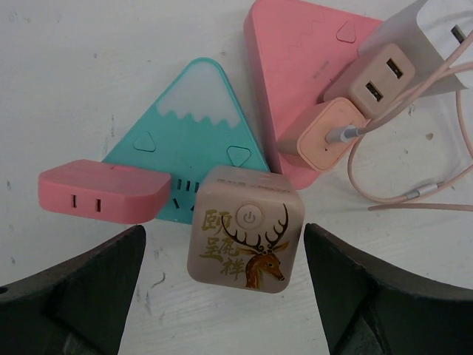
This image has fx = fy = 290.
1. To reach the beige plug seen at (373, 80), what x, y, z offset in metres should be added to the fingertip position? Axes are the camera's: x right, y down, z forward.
0.082, -0.079, 0.011
